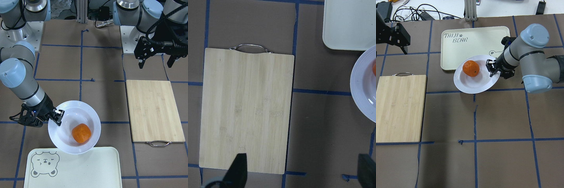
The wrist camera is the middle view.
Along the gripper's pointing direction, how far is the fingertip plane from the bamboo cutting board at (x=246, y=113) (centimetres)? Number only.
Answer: 34.0
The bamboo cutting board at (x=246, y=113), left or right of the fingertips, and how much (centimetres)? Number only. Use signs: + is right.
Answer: -12.7
